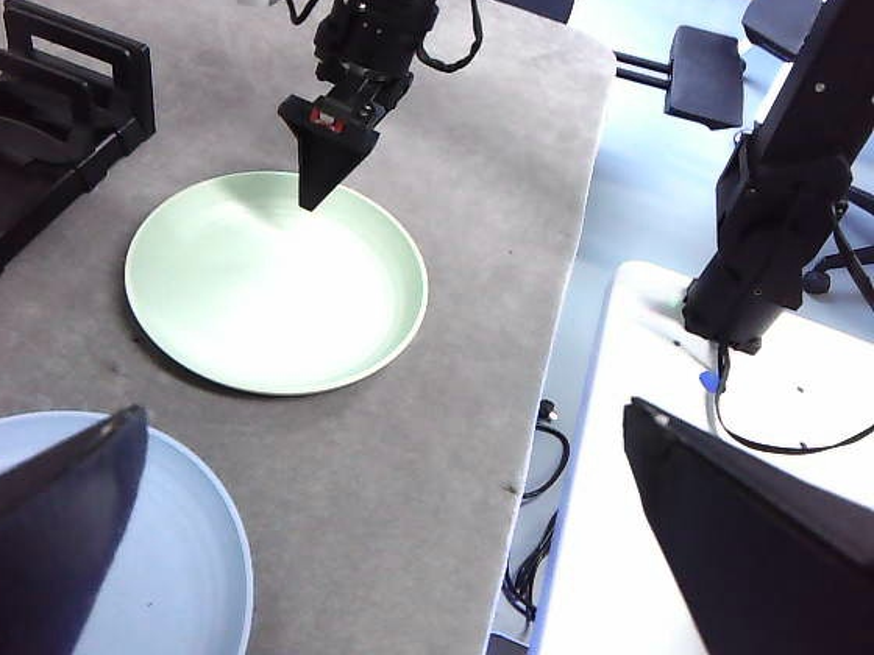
Q1. how far from the black stand at pixel (781, 219) are the gripper tips right now
[A] 42.4 centimetres
[B] 19.4 centimetres
A1. [A]

Q2. My fingers vs the blue plate at pixel (172, 562): how far apart, left to right?
[A] left by 10.9 centimetres
[B] right by 10.9 centimetres
A2. [A]

Q3. Quick sanity check: is the green plate at pixel (272, 281) closer than 92 centimetres to the end effector tips?
[A] No
[B] Yes
A3. [B]

Q4. what's the forward distance to the blue plate at pixel (172, 562) from the fingertips along the approach axis
[A] 18.2 centimetres
[B] 36.6 centimetres
[C] 73.8 centimetres
A4. [A]

